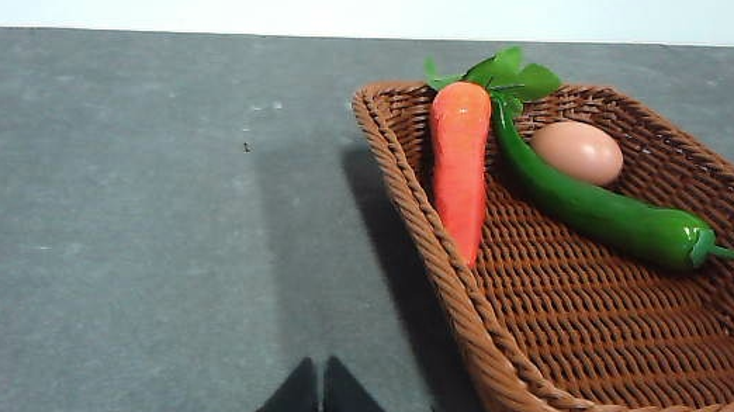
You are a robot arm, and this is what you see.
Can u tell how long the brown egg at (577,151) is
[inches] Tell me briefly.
I'd put the brown egg at (577,151) at 2.3 inches.
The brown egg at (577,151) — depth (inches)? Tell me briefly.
Roughly 16.0 inches.
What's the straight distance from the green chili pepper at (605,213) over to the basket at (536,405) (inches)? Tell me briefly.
7.8 inches
